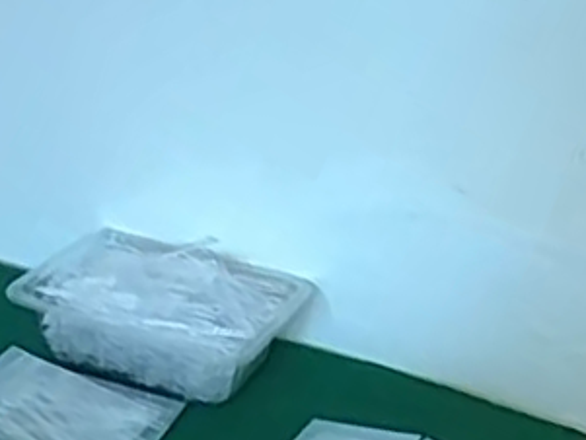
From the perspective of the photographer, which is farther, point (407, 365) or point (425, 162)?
point (425, 162)

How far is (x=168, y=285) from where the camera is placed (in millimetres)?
738

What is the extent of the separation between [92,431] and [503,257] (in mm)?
338

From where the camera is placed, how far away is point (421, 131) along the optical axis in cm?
89.3

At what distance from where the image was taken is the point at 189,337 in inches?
27.04

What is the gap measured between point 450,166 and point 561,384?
193 mm

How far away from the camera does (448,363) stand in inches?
30.98

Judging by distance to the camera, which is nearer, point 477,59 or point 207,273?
point 207,273

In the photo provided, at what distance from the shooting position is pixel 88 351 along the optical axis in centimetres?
73.1

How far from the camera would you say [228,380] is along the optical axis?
0.695 metres

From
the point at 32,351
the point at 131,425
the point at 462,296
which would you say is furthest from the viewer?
the point at 462,296

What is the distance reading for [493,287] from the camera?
0.827 m

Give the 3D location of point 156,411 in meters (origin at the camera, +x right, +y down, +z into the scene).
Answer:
(-0.085, 0.120, 0.692)

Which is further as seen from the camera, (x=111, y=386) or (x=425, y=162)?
(x=425, y=162)

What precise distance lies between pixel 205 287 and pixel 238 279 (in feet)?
0.093

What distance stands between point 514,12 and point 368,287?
0.830ft

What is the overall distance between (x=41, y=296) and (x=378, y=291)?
0.806 feet

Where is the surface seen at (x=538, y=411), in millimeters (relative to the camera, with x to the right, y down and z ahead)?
(164, 128, 758)

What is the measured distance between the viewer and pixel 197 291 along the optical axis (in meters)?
0.738

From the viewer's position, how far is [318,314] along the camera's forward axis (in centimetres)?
76.9

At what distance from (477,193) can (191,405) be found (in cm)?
29.4

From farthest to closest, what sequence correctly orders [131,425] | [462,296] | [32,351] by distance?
[462,296] → [32,351] → [131,425]

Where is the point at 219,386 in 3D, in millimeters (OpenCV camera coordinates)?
(-47, 105, 698)
